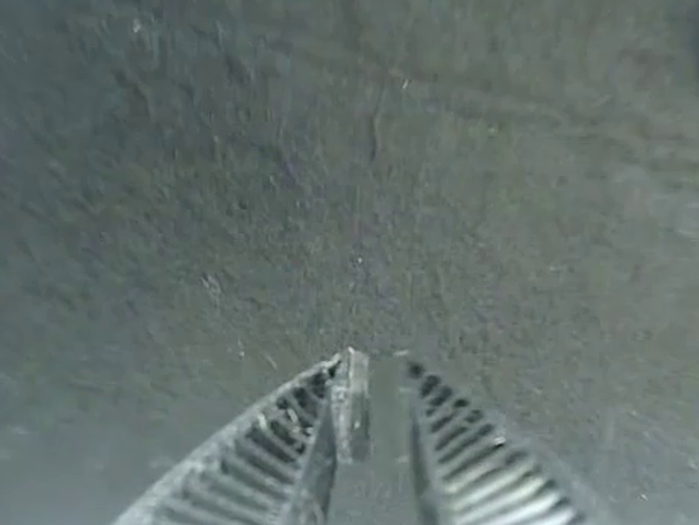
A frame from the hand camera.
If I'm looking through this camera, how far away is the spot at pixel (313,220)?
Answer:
From the lens, the spot at pixel (313,220) is about 0.191 m away.
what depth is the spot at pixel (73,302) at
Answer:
Along the camera's viewing axis, the spot at pixel (73,302) is 0.193 m out.
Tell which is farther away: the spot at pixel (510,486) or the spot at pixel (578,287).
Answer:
Of the two, the spot at pixel (510,486) and the spot at pixel (578,287), the farther is the spot at pixel (578,287).
